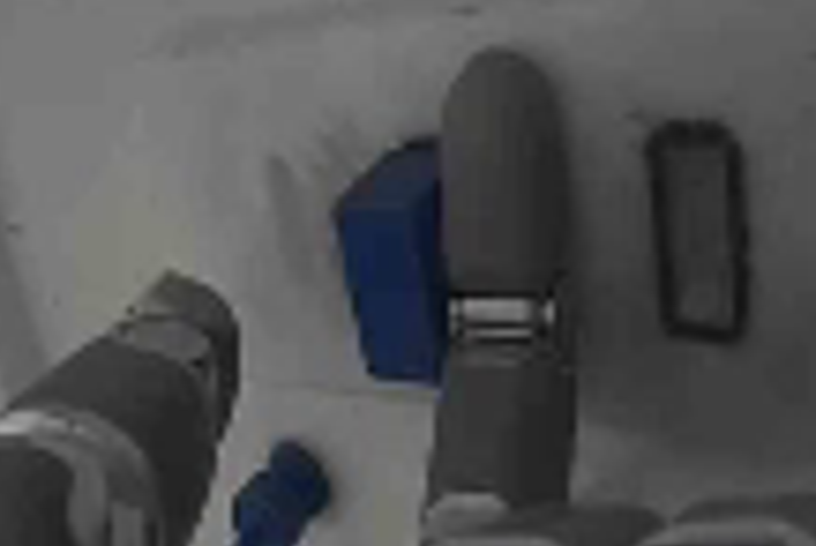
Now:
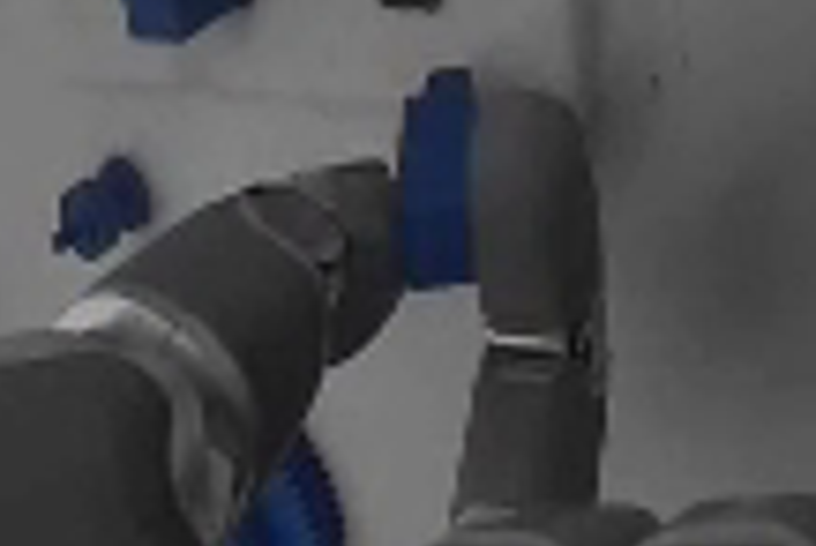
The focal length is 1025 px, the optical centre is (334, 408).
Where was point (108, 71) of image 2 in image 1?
[297, 370]
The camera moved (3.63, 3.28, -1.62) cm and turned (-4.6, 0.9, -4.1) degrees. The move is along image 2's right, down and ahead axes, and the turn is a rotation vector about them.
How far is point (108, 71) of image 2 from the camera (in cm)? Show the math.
In image 1: (297, 370)
Lens distortion: too large to triangulate
Estimated depth: about 19.3 cm
